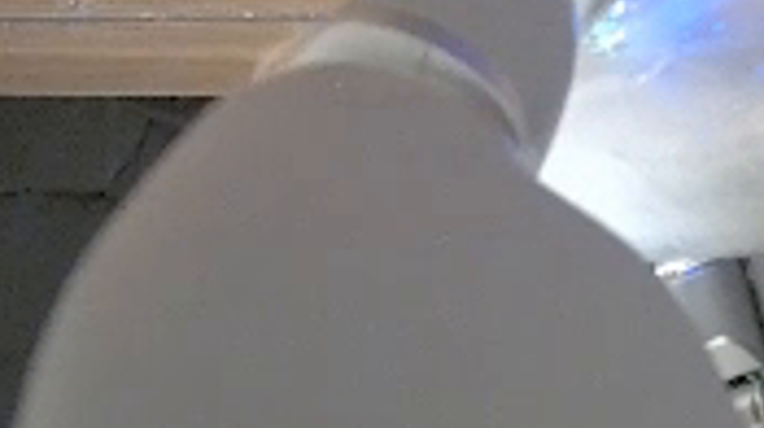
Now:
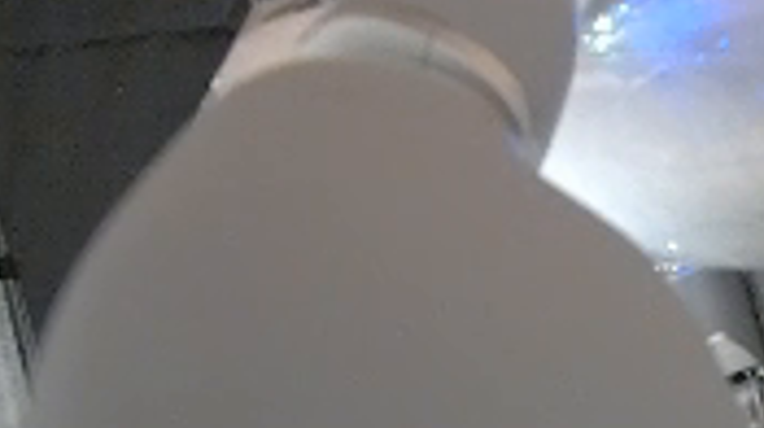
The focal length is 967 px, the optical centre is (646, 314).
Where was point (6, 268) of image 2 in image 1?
out of view
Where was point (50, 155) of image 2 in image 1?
out of view
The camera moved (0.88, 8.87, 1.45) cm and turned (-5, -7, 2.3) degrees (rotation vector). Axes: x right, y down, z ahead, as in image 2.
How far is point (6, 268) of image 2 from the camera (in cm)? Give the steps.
In image 1: out of view, so can't triangulate
Depth by eye ≈ 111.1 cm
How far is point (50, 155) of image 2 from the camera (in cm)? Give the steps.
In image 1: out of view, so can't triangulate
Depth by eye ≈ 104.1 cm
